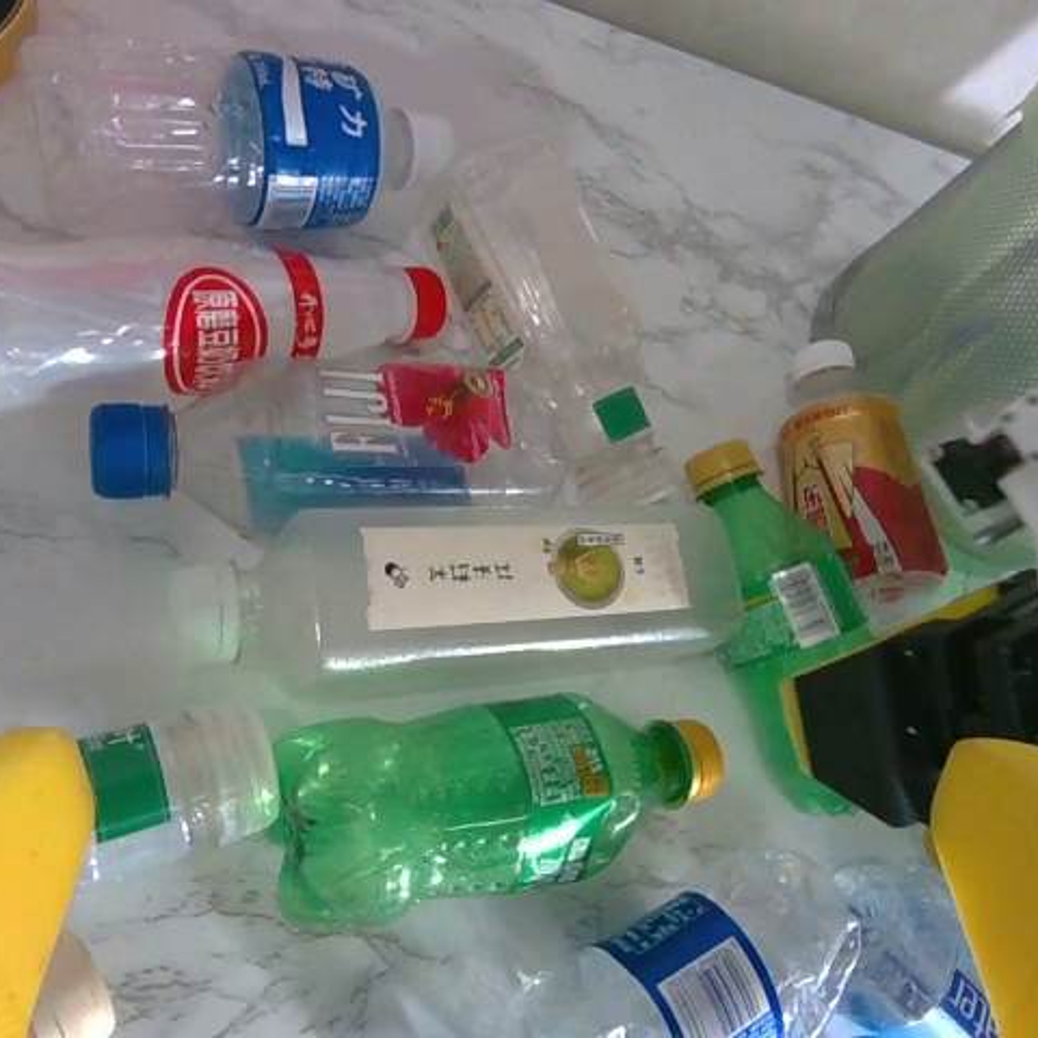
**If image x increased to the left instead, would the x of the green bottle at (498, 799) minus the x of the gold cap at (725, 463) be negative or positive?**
positive

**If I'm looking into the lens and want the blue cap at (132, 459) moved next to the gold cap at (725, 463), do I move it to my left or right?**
left

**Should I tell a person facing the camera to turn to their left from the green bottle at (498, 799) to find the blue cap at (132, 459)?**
no

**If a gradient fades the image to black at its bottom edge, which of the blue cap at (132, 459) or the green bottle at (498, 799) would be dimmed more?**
the green bottle

